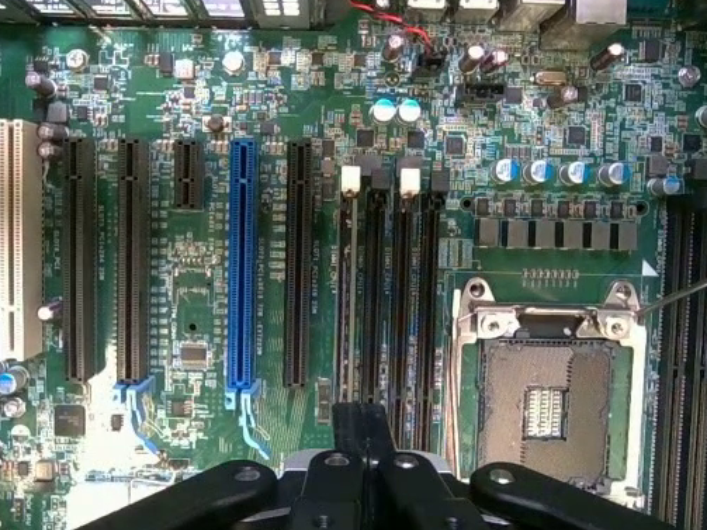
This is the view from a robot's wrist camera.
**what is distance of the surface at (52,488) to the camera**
Approx. 20.9 centimetres.

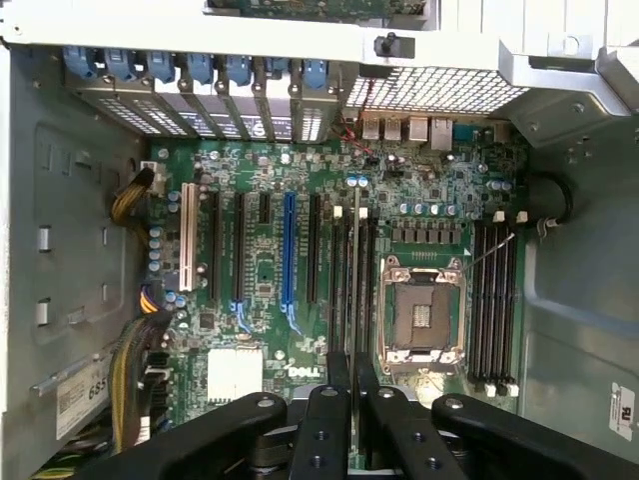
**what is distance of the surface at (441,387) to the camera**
Approx. 34.1 centimetres.

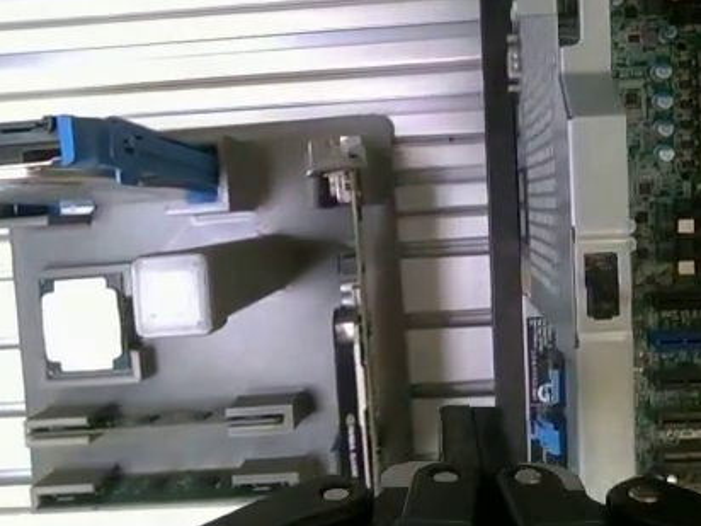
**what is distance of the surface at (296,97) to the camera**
Approx. 37.6 centimetres.

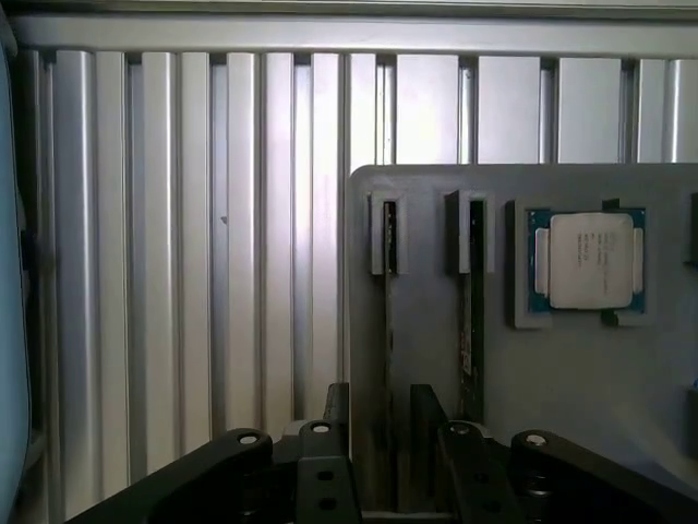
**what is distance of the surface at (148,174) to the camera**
Approx. 20.8 centimetres.

